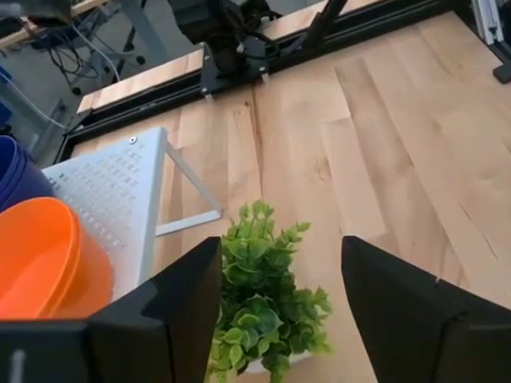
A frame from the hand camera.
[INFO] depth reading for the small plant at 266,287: 0.227 meters
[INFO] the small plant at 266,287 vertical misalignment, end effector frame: down by 0.080 meters
